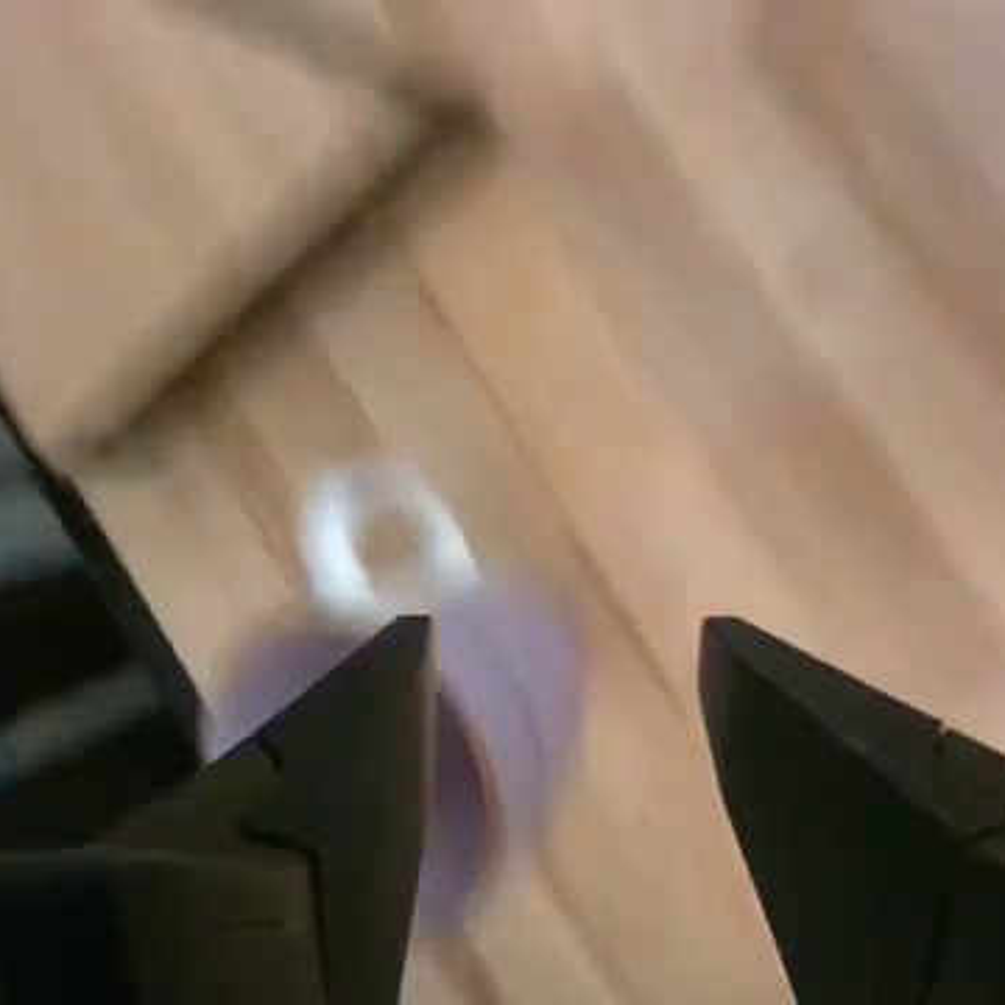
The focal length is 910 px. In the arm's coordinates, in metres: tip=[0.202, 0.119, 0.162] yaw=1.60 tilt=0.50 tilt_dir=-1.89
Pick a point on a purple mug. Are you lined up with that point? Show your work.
Purple mug: at (515, 682)
Where the gripper would land: (819, 457)
Error right in the image ≈ -0.058 m
Error up in the image ≈ -0.050 m
Image right, in the arm's axes = (cos(yaw), sin(yaw)) = (cos(1.60), sin(1.60)) = (-0.029, 1.000)
Image up, in the arm's axes = (-sin(yaw), cos(yaw)) = (-1.000, -0.029)
Move = error right · image right + error up · image up = -0.058 · (-0.029, 1.000) + (-0.050) · (-1.000, -0.029) = (0.052, -0.057) m
Target = tip + move = (0.202, 0.119) + (0.052, -0.057) = (0.254, 0.062) m
Length of the move = √(0.052² + (-0.057)²) = 0.077 m
Lined up (within 0.02 m)? 0.077 ≥ 0.02, so no
